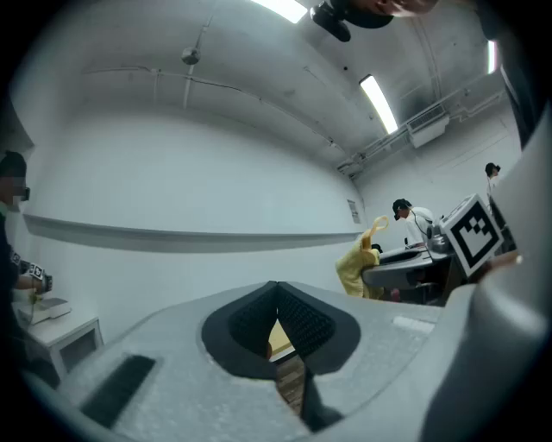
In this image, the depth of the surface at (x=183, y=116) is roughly 1.1 meters.
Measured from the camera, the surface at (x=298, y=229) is 1.5 meters away.
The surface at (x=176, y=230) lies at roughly 0.8 meters from the camera.
